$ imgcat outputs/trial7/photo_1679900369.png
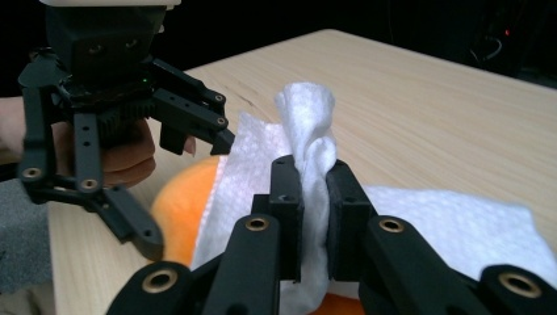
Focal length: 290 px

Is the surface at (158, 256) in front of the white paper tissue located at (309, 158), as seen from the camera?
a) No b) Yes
a
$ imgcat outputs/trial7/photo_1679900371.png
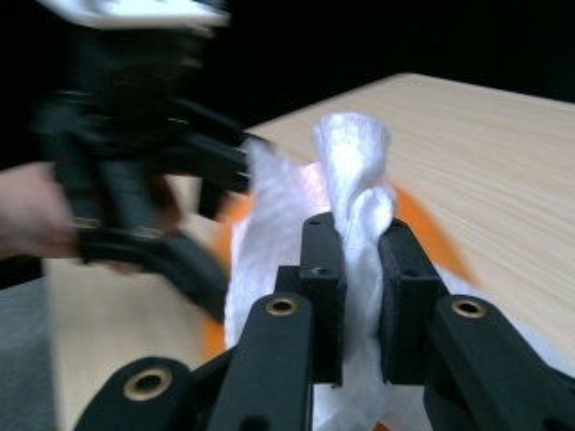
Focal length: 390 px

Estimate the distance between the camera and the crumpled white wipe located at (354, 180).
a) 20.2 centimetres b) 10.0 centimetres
b
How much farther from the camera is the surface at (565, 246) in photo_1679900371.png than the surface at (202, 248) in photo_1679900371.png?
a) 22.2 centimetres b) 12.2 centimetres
b
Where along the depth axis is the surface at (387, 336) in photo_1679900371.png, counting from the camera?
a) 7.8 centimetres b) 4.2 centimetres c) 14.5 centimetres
a
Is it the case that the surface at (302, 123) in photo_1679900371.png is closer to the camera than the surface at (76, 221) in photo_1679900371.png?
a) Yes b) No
b
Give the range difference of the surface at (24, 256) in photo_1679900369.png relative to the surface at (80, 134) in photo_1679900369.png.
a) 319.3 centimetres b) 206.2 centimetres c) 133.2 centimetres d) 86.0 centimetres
d
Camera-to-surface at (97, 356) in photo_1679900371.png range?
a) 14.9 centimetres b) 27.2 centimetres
b
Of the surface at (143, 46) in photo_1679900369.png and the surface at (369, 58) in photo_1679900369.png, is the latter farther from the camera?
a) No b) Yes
b
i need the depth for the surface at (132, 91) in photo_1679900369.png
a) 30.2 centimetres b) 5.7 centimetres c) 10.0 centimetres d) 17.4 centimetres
d
